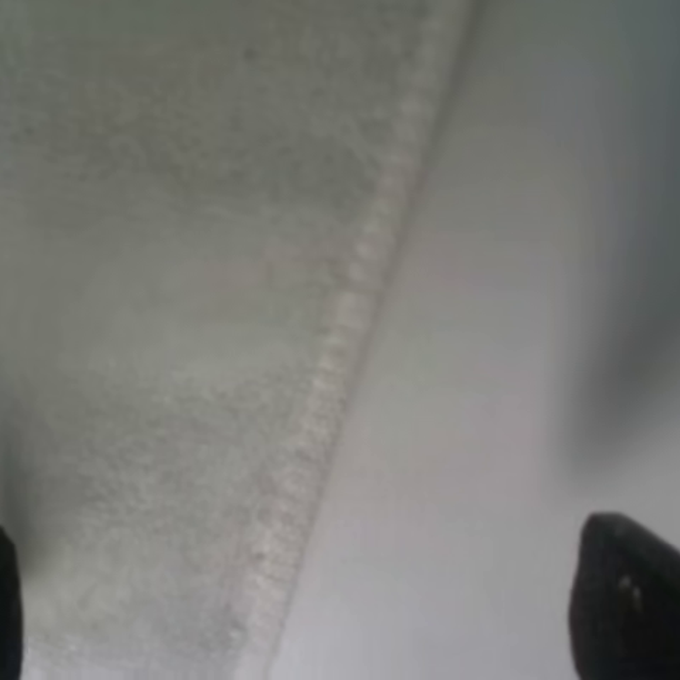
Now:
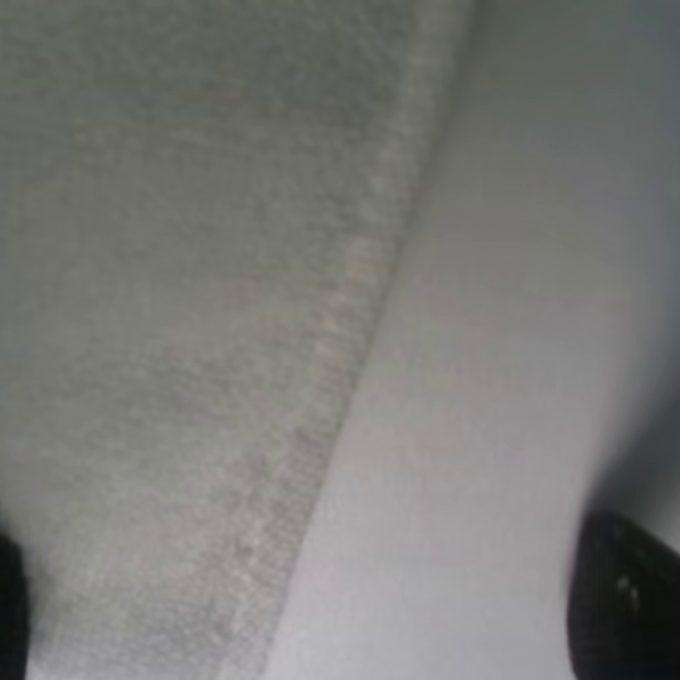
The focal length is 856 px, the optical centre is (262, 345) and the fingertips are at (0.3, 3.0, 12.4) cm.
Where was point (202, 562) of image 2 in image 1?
[217, 572]
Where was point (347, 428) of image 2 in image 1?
[343, 442]
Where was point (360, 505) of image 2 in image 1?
[354, 514]
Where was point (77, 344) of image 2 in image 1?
[114, 374]
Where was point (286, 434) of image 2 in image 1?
[289, 454]
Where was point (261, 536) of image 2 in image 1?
[271, 542]
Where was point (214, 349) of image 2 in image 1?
[227, 381]
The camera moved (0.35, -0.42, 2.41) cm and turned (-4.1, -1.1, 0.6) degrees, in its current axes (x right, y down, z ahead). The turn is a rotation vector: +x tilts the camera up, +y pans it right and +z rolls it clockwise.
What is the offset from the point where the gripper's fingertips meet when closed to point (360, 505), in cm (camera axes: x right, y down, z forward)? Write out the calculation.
Same point in image 1: (354, 514)
Lens distortion: small
Without the rotation = (354, 514) rotated by (4.1, 1.1, -0.6) degrees = (371, 450)
Disparity in y = 450 - 505 = -55 px
Pixels from centre = 450 - 345 = 105 px
Depth = (focal length * move down - pixels from centre * move ahead) / disparity = (856 * (-0.42) - 105 * 2.41) / (-55) = (-359.52 - 253.05) / (-55) = -612.57 / (-55) = 11.1 cm
Right of the camera = (x - centre x) * depth / focal length = (360 - 262) * 11.1 / 856 = 1.3 cm
Down from the camera = (y - centre y) * depth / focal length = (505 - 345) * 11.1 / 856 = 2.1 cm
Offset = (right, down, depth) - fingertips = (1.3, 2.1, 11.1) - (0.3, 3.0, 12.4) = (1.0, -0.9, -1.3) cm
If I closed now, would that point be between the fingertips? maybe
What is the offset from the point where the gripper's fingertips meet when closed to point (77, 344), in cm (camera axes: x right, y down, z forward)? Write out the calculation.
Same point in image 1: (114, 374)
Lens distortion: small
Without the rotation = (114, 374) rotated by (4.1, 1.1, -0.6) degrees = (131, 314)
Disparity in x = 131 - 77 = 54 px
Pixels from centre = 131 - 262 = -131 px
Depth = (focal length * move right - pixels from centre * move ahead) / disparity = (856 * 0.35 - (-131) * 2.41) / 54 = (299.6 - (-315.71)) / 54 = 615.31 / 54 = 11.4 cm
Right of the camera = (x - centre x) * depth / focal length = (77 - 262) * 11.4 / 856 = -2.5 cm
Down from the camera = (y - centre y) * depth / focal length = (344 - 345) * 11.4 / 856 = 0.0 cm
Offset = (right, down, depth) - fingertips = (-2.5, 0.0, 11.4) - (0.3, 3.0, 12.4) = (-2.8, -3.0, -1.0) cm
If I closed now, would that point be between the fingertips? no
